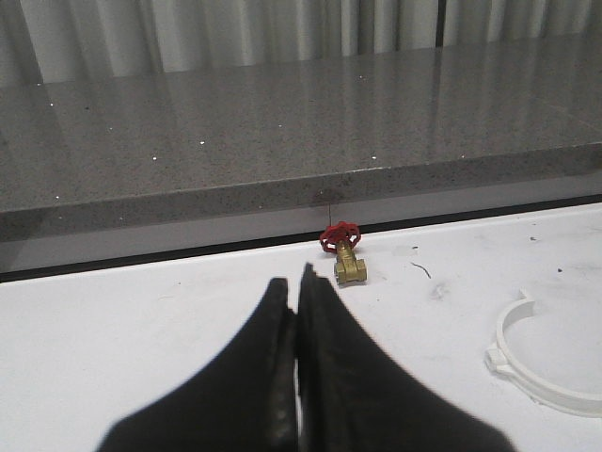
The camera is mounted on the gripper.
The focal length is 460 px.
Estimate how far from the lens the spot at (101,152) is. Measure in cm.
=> 68.3
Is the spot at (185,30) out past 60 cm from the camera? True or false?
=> true
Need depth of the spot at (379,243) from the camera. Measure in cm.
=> 59.8
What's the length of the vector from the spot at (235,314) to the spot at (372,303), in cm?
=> 14.8
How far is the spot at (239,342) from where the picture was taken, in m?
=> 0.088
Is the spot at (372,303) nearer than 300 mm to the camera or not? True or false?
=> false
